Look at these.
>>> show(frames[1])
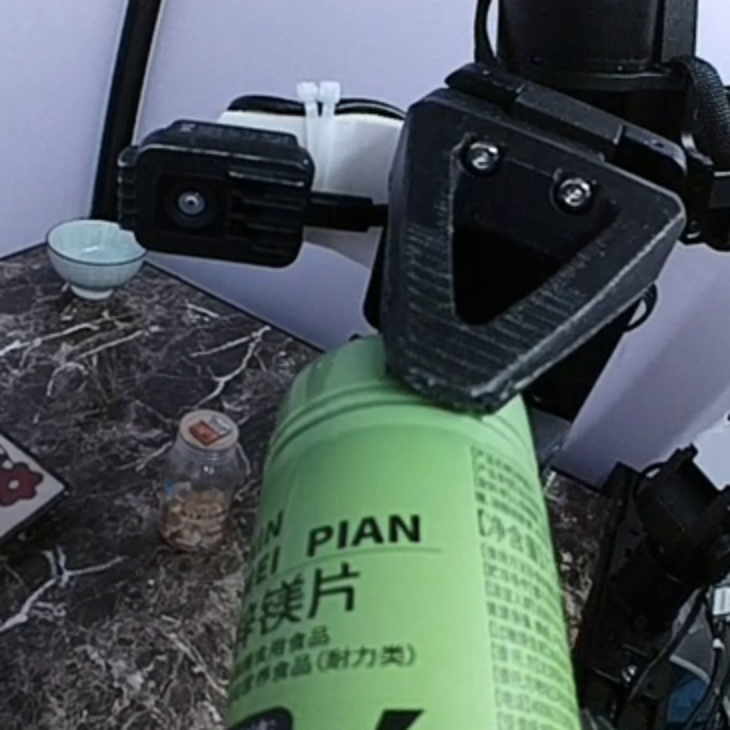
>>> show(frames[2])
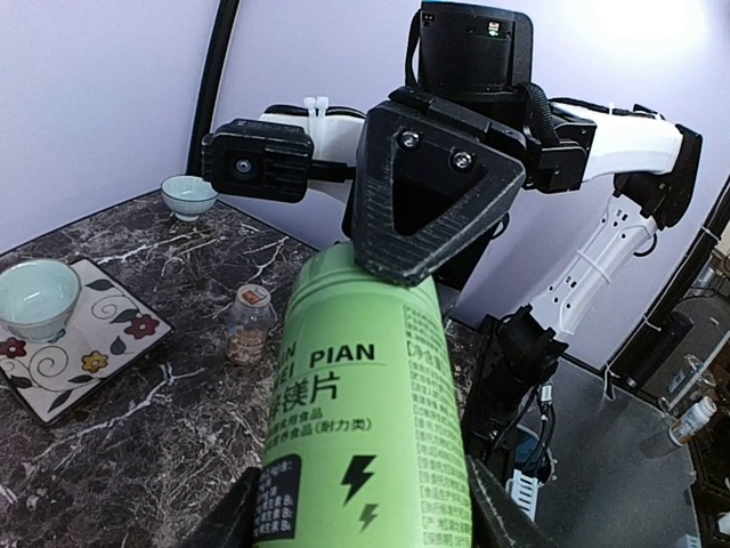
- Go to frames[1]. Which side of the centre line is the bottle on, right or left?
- left
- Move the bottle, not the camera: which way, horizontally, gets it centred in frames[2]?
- right
